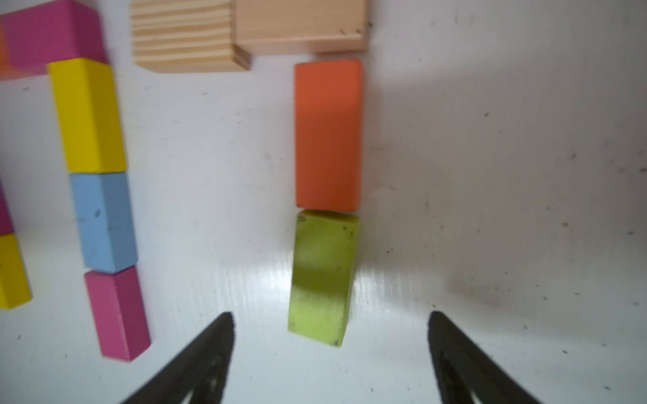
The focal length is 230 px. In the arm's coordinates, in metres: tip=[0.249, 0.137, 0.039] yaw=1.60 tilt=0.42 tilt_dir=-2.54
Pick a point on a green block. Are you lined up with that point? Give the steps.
Green block: at (322, 276)
Where the gripper would land: (339, 302)
Error right in the image ≈ -0.009 m
Error up in the image ≈ 0.011 m
Image right, in the arm's axes = (cos(yaw), sin(yaw)) = (cos(1.60), sin(1.60)) = (-0.029, 1.000)
Image up, in the arm's axes = (-sin(yaw), cos(yaw)) = (-1.000, -0.029)
Move = error right × image right + error up × image up = -0.009 × (-0.029, 1.000) + 0.011 × (-1.000, -0.029) = (-0.011, -0.009) m
Goal = tip + move = (0.249, 0.137) + (-0.011, -0.009) = (0.238, 0.128) m
Distance to move = √((-0.011)² + (-0.009)²) = 0.014 m
Lined up (within 0.02 m)? 0.014 < 0.02, so yes
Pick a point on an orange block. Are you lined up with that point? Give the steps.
Orange block: at (327, 135)
Where the gripper would land: (339, 302)
Error right in the image ≈ -0.006 m
Error up in the image ≈ 0.076 m
Image right, in the arm's axes = (cos(yaw), sin(yaw)) = (cos(1.60), sin(1.60)) = (-0.029, 1.000)
Image up, in the arm's axes = (-sin(yaw), cos(yaw)) = (-1.000, -0.029)
Move = error right × image right + error up × image up = -0.006 × (-0.029, 1.000) + 0.076 × (-1.000, -0.029) = (-0.076, -0.008) m
Goal = tip + move = (0.249, 0.137) + (-0.076, -0.008) = (0.173, 0.129) m
Distance to move = √((-0.076)² + (-0.008)²) = 0.076 m
Lined up (within 0.02 m)? 0.076 ≥ 0.02, so no
